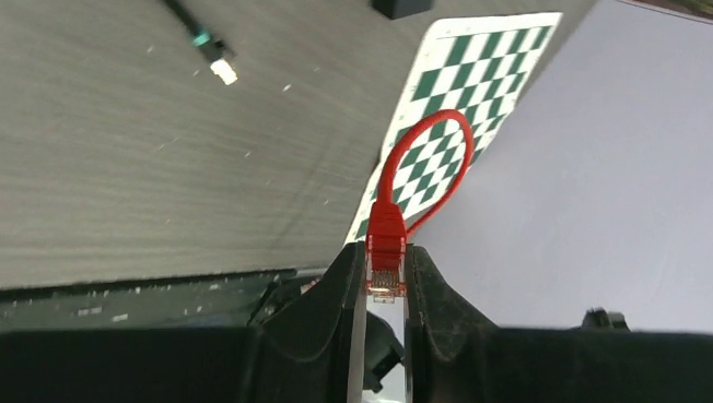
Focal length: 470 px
Prompt: What's the z-distance of the red plug at <386, 241> from the camera?
Response: 14.7 cm

Prompt: dist pixel <143, 94> to pixel <38, 197>?
Response: 8.3 cm

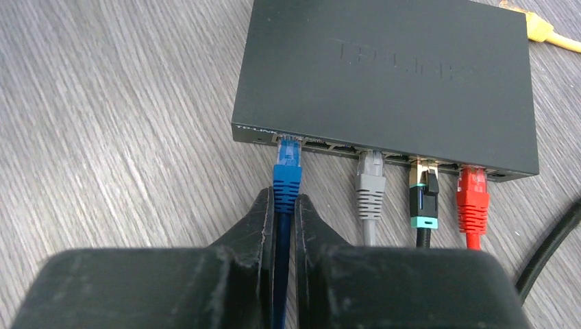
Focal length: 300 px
Prompt: What's the z-distance of pixel <291, 127> from the camera?
Response: 13.5 cm

Prompt: dist pixel <428, 293> to the blue plug at <286, 168>?
Response: 10.6 cm

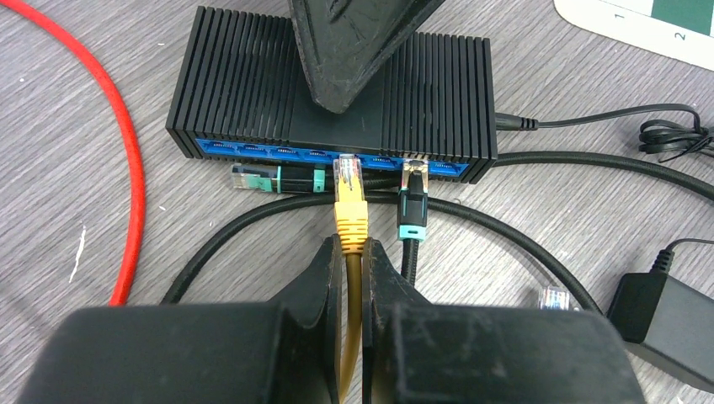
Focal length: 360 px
Prompt: What's the z-distance of the switch at <236, 92> from the camera?
Response: 15.6 cm

Prompt: dist the yellow plug at <350, 192> to pixel <36, 189>?
Response: 15.3 cm

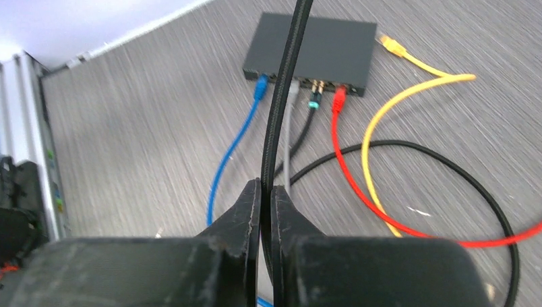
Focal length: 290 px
Prompt: What's the z-distance of the black switch at <309, 51> from the camera?
Response: 37.6 cm

Prompt: dist pixel <56, 210> to the black switch at <309, 51>?
Response: 38.0 cm

